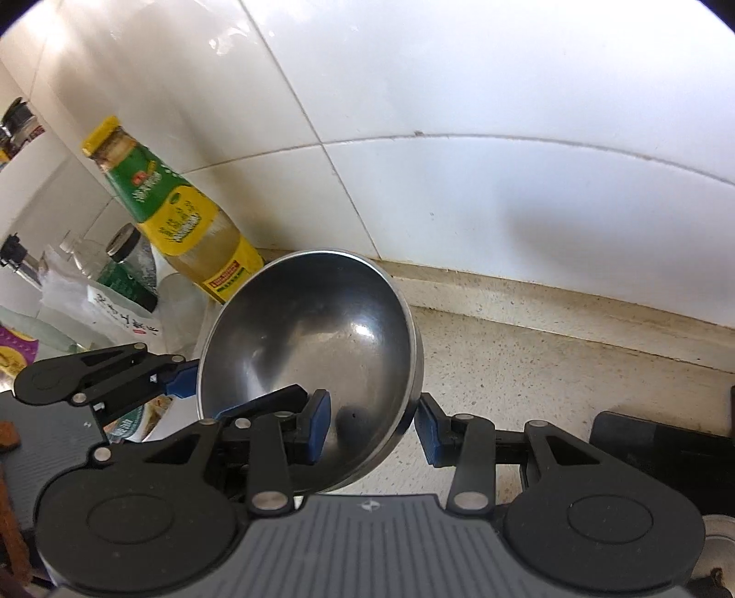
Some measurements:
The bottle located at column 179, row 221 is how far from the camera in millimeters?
The distance from the camera to the bottle located at column 179, row 221 is 239 mm.

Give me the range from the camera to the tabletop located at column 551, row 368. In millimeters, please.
Relative to the camera, the tabletop located at column 551, row 368 sits at a depth of 247 mm.

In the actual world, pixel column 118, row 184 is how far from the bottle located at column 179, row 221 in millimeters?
The distance from pixel column 118, row 184 to the bottle located at column 179, row 221 is 64 mm.

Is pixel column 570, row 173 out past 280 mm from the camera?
Nope.

